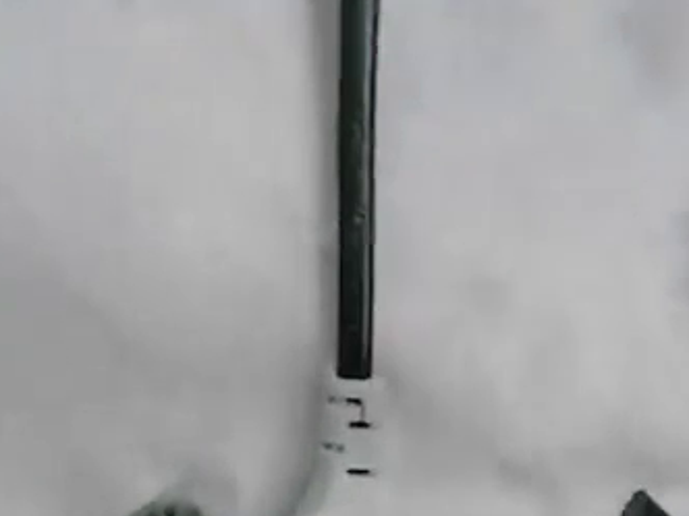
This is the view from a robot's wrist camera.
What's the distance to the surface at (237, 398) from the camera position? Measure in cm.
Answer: 14.2
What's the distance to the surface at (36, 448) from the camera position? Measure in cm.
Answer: 14.1
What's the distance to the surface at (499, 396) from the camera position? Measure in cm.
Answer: 14.6
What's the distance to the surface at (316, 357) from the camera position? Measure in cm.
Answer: 14.2
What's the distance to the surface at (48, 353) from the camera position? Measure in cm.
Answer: 13.7
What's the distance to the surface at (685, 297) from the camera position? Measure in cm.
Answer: 14.5
